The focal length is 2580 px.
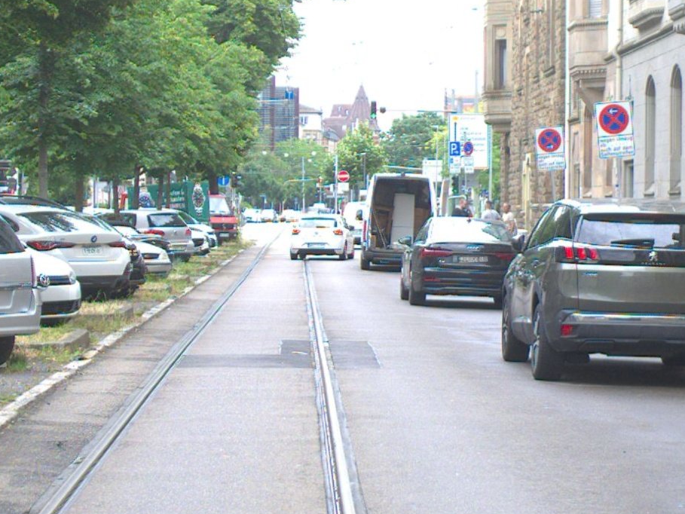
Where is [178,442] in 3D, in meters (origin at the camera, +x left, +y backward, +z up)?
(1.03, -16.15, -1.15)

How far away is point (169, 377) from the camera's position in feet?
72.4

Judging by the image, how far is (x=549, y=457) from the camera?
15.5m

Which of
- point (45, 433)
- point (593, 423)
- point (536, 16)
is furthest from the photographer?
point (536, 16)

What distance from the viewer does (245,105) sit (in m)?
70.5

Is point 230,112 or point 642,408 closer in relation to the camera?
point 642,408

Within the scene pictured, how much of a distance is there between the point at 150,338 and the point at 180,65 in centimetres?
2350

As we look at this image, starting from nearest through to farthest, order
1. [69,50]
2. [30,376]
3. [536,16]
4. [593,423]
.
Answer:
[593,423] → [30,376] → [69,50] → [536,16]

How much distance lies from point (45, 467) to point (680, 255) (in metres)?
8.68

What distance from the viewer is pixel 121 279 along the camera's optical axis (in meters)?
36.6

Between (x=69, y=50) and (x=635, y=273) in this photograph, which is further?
(x=69, y=50)

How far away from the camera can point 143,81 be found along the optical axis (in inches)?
1960

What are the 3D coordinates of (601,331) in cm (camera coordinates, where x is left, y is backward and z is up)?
(-220, -2199, -64)

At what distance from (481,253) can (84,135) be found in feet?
41.7

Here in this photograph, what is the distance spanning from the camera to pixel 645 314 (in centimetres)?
2195

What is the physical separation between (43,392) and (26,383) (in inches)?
31.4

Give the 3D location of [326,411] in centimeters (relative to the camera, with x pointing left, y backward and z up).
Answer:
(12, -1851, -110)

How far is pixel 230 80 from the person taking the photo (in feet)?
208

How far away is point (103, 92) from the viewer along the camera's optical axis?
44.5 meters

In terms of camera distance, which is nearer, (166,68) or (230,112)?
(166,68)

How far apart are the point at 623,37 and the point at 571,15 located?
1160 centimetres

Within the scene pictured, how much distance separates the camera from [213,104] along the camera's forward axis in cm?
6211

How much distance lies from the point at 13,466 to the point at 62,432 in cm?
219
